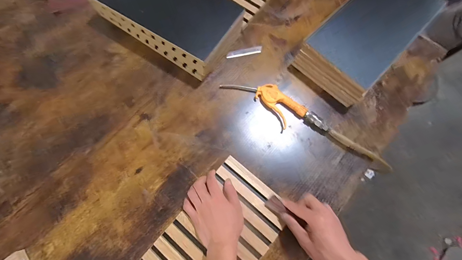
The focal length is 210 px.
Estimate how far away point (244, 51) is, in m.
0.571
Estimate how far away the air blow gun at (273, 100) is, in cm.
52.1
